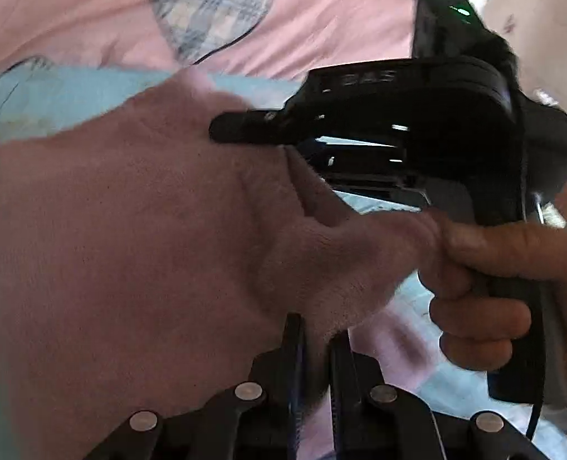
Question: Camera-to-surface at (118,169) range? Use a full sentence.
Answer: The surface at (118,169) sits 16.4 cm from the camera.

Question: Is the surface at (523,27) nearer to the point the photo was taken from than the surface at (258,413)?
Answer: No.

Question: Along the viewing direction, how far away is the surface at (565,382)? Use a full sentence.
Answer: The camera sees the surface at (565,382) at a depth of 9.4 cm.

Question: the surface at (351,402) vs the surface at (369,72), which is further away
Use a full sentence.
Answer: Ranking the surface at (351,402) and the surface at (369,72) by depth, the farther comes out as the surface at (369,72).

